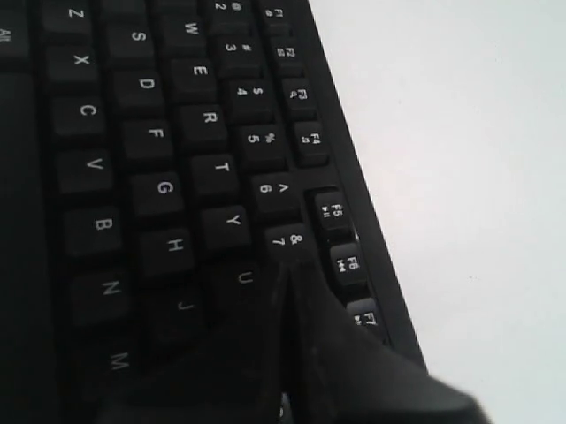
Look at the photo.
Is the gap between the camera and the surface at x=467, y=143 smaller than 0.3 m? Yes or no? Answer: yes
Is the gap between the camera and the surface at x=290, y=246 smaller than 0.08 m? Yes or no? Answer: no
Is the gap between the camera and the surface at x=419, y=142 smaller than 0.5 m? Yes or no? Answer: yes
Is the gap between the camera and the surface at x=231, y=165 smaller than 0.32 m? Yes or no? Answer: yes
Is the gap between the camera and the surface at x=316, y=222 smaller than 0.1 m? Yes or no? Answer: no
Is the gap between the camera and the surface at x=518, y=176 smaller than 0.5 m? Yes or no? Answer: yes
